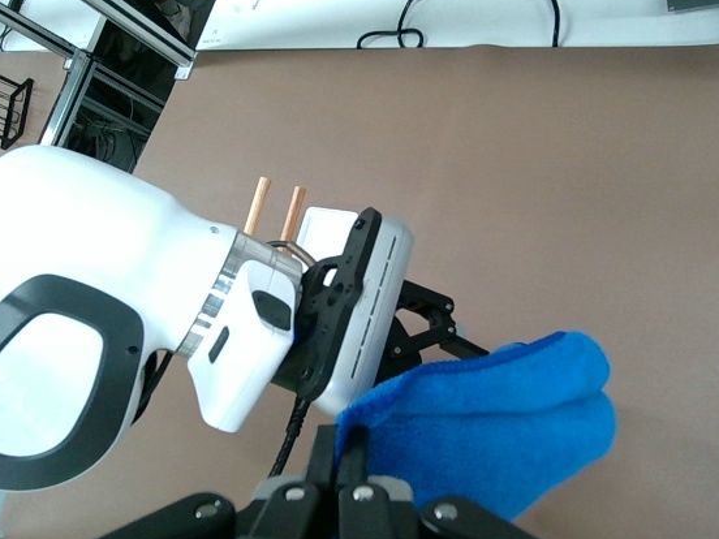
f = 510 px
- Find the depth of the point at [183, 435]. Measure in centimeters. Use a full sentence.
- Measured from the camera, the point at [183, 435] is 82.4 cm away.
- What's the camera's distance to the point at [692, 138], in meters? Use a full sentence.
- The distance between the lens and the point at [692, 138] is 0.509 m.
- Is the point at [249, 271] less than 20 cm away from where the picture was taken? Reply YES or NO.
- NO.
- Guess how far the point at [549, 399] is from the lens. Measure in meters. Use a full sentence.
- The camera is separated from the point at [549, 399] by 0.190 m.
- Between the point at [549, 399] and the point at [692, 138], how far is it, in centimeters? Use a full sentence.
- The actual distance between the point at [692, 138] and the point at [549, 399] is close to 46.0 cm.
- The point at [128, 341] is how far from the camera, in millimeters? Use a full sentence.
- Looking through the camera, the point at [128, 341] is about 262 mm away.
